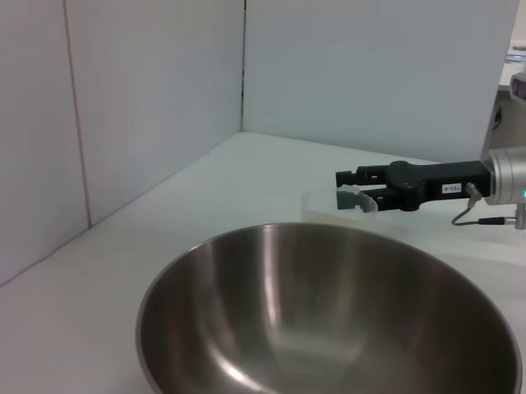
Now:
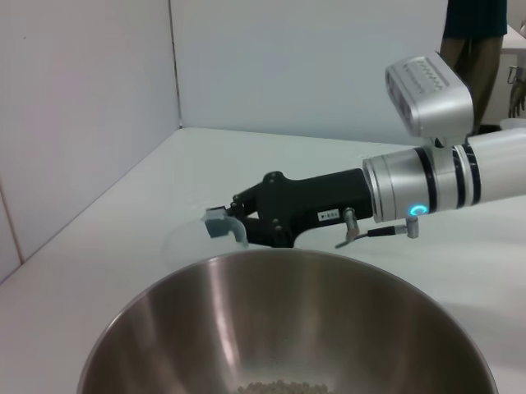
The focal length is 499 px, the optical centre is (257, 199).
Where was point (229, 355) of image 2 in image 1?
[275, 314]
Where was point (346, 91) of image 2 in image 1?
[403, 108]
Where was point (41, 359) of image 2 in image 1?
[104, 303]
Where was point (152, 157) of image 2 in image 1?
[213, 153]
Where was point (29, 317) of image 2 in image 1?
[96, 269]
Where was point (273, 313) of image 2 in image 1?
[319, 282]
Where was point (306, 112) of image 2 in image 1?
[363, 126]
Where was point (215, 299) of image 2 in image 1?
[268, 260]
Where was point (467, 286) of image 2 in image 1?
[509, 290]
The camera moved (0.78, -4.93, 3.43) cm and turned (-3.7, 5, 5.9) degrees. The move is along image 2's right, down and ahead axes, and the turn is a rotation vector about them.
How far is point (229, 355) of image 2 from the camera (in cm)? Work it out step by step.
Match in image 1: (275, 314)
Lens distortion: small
Without the rotation = (275, 314) rotated by (3.7, -5, -5.9) degrees = (241, 280)
Disparity in y = 280 - 355 = -75 px
Pixels from centre = 280 - 199 = 81 px
Depth = (focal length * move down - pixels from centre * move ahead) / disparity = (499 * (-4.93) - 81 * 3.43) / (-75) = (-2460.07 - 277.83) / (-75) = -2737.9 / (-75) = 36.5 cm
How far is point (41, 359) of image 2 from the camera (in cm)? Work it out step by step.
Match in image 1: (104, 303)
Lens distortion: small
Without the rotation = (104, 303) rotated by (3.7, -5, -5.9) degrees = (67, 290)
Disparity in y = 290 - 359 = -69 px
Pixels from centre = 290 - 199 = 91 px
Depth = (focal length * move down - pixels from centre * move ahead) / disparity = (499 * (-4.93) - 91 * 3.43) / (-69) = (-2460.07 - 312.13) / (-69) = -2772.2 / (-69) = 40.2 cm
